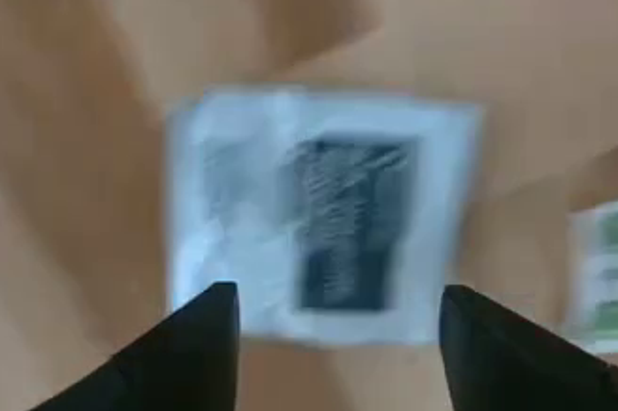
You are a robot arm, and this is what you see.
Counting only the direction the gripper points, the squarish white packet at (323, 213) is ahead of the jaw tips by 1.5 cm.
